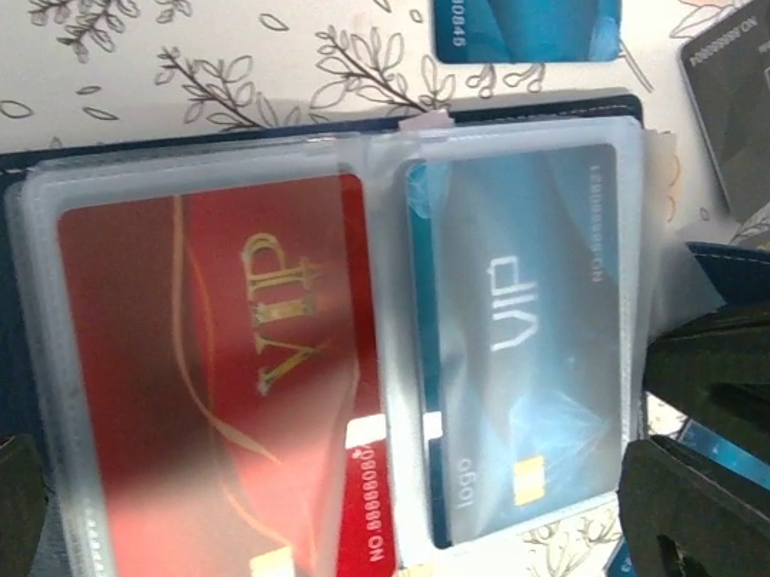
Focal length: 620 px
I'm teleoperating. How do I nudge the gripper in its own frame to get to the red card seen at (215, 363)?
Left: 2.1 centimeters, up: 0.6 centimeters, forward: 1.9 centimeters

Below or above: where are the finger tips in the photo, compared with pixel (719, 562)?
Above

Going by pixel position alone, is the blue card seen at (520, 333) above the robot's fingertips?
Yes

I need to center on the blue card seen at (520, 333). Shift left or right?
Right

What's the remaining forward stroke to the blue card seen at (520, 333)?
~4.5 centimeters

